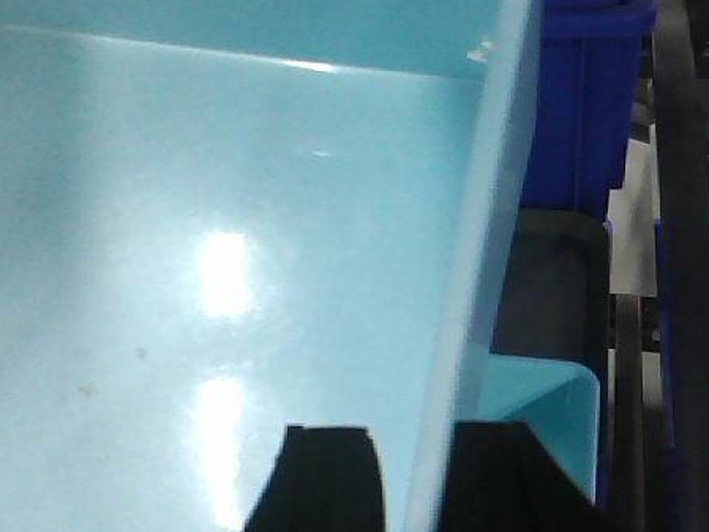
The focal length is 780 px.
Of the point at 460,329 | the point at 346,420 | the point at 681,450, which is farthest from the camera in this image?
the point at 681,450

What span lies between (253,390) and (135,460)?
3.5 centimetres

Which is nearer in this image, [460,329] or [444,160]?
[460,329]

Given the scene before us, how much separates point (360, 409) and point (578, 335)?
357mm

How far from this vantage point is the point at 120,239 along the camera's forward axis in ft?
0.76

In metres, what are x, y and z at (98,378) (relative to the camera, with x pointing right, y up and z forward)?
(-0.070, -0.031, 0.220)

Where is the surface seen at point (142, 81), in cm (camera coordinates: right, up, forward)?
(-6.4, 5.6, 24.2)

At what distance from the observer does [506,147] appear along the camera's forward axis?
0.413 feet

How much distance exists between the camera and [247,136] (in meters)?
0.24

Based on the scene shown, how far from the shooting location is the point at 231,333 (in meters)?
0.22

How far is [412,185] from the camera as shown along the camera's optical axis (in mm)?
225

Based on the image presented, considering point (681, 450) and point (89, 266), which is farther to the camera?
point (681, 450)

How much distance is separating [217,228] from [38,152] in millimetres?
58

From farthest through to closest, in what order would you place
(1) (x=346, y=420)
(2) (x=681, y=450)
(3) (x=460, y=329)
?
(2) (x=681, y=450) → (1) (x=346, y=420) → (3) (x=460, y=329)

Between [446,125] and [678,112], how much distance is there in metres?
0.52

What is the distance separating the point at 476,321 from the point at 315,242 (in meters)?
0.11

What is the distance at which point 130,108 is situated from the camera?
0.790 ft

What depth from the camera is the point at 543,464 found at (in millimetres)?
97

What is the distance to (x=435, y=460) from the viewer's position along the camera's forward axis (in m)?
0.10

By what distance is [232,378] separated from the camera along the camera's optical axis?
0.21 m

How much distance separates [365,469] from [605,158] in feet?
1.75

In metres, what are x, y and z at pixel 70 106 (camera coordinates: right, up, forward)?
(-0.084, 0.048, 0.239)
